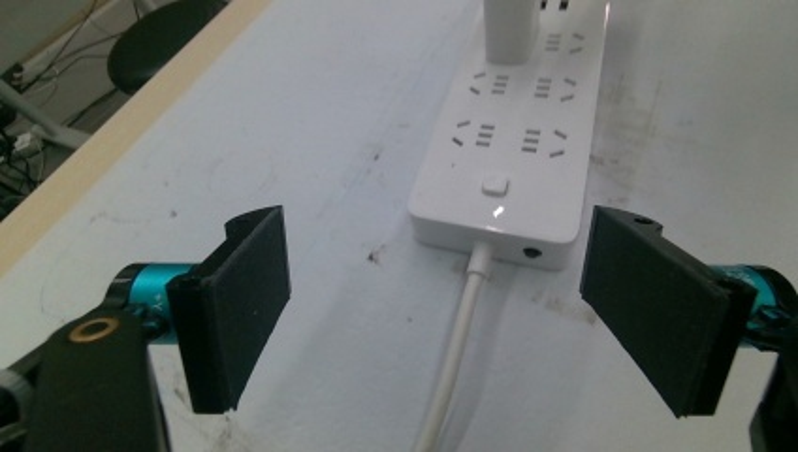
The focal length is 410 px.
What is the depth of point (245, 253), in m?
0.08
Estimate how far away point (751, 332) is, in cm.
7.2
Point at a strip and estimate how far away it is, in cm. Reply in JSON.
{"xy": [512, 159], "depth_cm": 22.1}
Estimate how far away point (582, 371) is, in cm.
18.6
